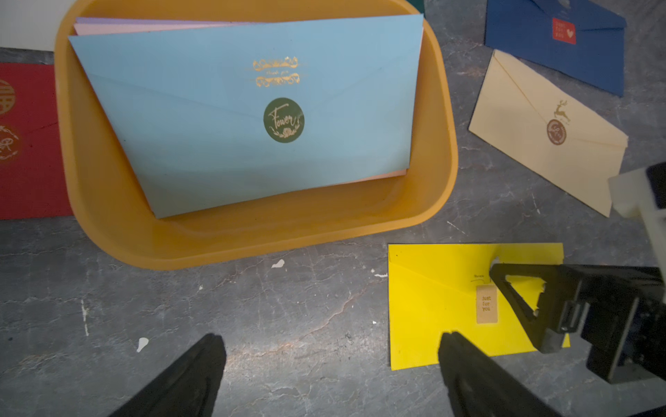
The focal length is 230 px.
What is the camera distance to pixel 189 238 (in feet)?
0.617

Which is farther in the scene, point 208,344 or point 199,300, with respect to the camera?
point 199,300

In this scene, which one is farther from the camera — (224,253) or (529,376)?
(529,376)

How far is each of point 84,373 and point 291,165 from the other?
212 millimetres

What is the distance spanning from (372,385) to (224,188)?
0.694 feet

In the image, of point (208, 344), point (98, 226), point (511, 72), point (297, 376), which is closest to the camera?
point (208, 344)

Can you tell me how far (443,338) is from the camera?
0.313 ft

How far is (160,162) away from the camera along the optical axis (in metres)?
0.164

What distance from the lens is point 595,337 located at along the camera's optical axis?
0.556ft

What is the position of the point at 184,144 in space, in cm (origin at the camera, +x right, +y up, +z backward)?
(-10.2, 4.3, -16.3)

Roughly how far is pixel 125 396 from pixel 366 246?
221 mm

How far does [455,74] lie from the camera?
25.8 cm

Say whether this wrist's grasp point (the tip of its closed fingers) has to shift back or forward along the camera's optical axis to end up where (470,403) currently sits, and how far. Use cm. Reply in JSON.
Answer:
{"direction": "back", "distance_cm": 1.7}

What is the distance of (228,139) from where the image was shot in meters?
0.169

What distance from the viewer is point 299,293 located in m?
0.209

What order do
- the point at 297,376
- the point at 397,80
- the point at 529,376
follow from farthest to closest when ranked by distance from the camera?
the point at 529,376, the point at 297,376, the point at 397,80

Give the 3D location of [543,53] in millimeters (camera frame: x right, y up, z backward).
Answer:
(261, 179, -284)

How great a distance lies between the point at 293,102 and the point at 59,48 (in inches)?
5.09

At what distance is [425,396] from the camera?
0.744ft

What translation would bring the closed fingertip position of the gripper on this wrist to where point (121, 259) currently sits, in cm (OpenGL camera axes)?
(-11.4, 2.5, -3.1)

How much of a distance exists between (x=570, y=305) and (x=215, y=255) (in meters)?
0.253

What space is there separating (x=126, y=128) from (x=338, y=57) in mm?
148

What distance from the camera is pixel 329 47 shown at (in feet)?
0.525

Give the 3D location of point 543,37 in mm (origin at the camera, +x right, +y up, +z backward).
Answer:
(261, 198, -285)

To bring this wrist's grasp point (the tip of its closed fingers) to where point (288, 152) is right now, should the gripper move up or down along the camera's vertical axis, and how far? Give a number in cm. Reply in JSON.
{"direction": "up", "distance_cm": 9.3}

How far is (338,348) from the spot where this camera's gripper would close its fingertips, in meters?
0.135
